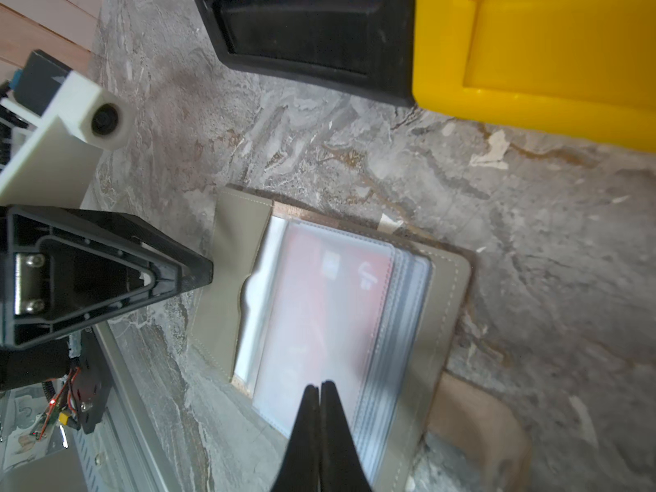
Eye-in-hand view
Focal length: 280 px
Prompt: Which of the red credit card at (325, 307) and the whitish card at (259, 298) is at the greater distance from the camera?
Response: The whitish card.

Prompt: Distance from camera: which is greater, the point at (300, 458) or the point at (236, 239)?
Response: The point at (236, 239).

Prompt: how far away is the point at (492, 230) from the camera in this shot
In inches, please.
Response: 4.0 inches.

Prompt: Please report the distance between the lens and the point at (513, 336). In inches, please.
Response: 3.8 inches.

Prompt: What's the depth to the point at (550, 165) in inches?
Response: 3.7 inches.

Prompt: Looking at this photo, what's the depth of the point at (200, 234) in inches?
Response: 8.0 inches.

Prompt: What distance separates the point at (169, 144) from the camera in inches?
Response: 9.4 inches.

